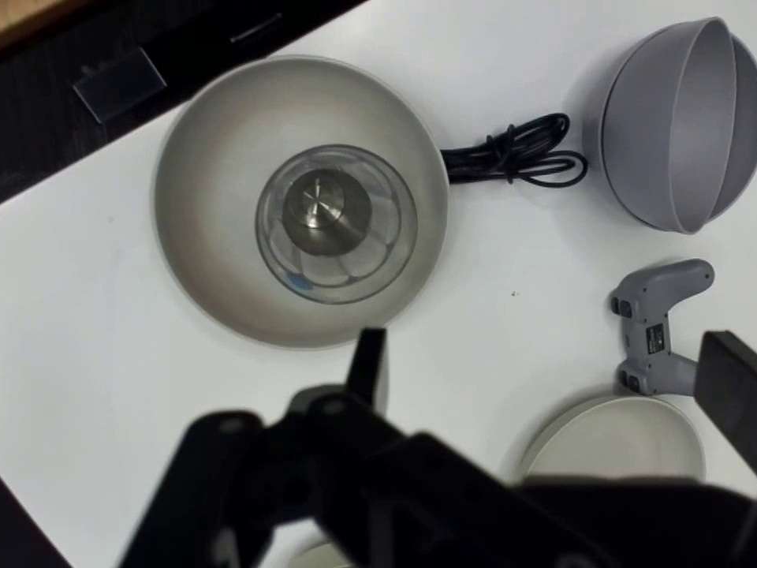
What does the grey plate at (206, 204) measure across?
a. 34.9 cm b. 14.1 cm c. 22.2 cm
c. 22.2 cm
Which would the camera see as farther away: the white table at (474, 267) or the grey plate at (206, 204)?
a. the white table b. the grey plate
a. the white table
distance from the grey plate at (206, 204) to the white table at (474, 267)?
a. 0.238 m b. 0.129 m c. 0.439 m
a. 0.238 m
